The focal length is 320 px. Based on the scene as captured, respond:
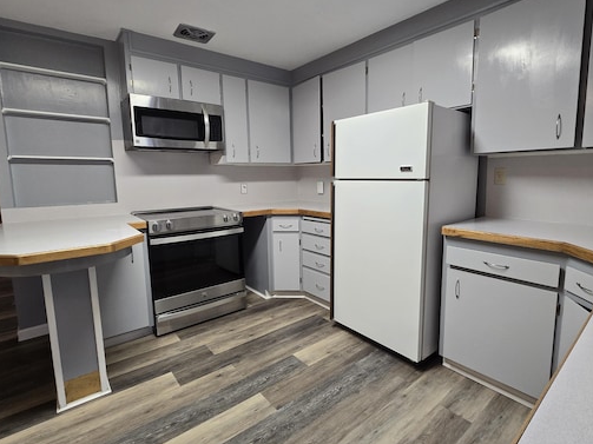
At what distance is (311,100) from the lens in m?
3.24

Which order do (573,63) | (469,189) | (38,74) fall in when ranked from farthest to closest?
(38,74) → (469,189) → (573,63)

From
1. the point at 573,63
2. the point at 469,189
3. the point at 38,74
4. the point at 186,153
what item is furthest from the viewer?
the point at 186,153

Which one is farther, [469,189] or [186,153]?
[186,153]

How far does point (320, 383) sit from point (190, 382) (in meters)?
0.78

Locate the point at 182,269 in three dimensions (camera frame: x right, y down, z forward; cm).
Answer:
(-91, 37, 264)

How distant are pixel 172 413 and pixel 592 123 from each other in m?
2.63

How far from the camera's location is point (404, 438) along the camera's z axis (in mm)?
1516

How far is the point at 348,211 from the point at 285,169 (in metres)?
1.77

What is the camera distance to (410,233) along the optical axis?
1902 mm

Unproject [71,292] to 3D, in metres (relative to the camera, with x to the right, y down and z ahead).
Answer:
(-1.16, 0.36, 1.75)

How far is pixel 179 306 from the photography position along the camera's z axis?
8.64ft

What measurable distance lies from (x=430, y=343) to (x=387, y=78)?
1.99m

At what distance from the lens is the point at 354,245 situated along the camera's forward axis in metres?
2.29

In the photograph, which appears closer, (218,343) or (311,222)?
(218,343)

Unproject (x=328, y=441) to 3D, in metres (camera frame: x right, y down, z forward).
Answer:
(0.15, 1.02, 1.53)

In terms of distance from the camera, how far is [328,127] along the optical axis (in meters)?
3.11

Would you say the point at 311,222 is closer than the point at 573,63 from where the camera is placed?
No

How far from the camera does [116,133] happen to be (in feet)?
9.18

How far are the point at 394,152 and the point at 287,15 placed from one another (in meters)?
1.33

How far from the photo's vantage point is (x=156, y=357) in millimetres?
2278

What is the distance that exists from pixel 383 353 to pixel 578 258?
1.29 meters

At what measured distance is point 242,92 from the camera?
318cm
